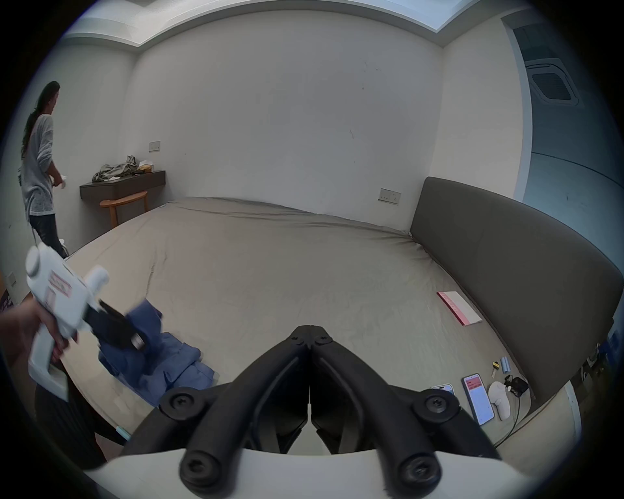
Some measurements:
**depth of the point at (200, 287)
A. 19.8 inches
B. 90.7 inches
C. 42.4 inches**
A.

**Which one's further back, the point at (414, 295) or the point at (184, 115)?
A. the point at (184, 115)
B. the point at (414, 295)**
A.

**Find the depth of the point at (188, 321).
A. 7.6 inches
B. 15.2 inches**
B.

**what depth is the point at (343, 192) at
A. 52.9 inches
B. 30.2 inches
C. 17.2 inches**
A.

